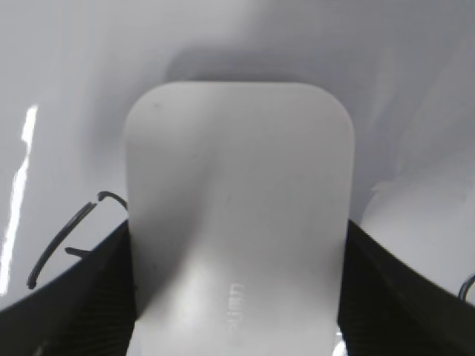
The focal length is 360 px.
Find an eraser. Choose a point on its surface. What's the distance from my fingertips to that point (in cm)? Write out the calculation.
Where the fingertips would meet: at (235, 240), depth ≈ 12.1 cm
Eraser: at (237, 223), depth ≈ 9.9 cm
Ahead = object depth - fingertip depth = 9.9 - 12.1 = -2.2 cm
Right of the fingertips ≈ 0.1 cm
Down from the fingertips ≈ -0.9 cm
Straight-line distance = √(ahead² + right² + down²) = √((-2.2)² + 0.1² + (-0.9)²) = 2.4 cm
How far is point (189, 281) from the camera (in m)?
0.10
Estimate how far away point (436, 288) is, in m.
0.08
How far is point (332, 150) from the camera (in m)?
0.10
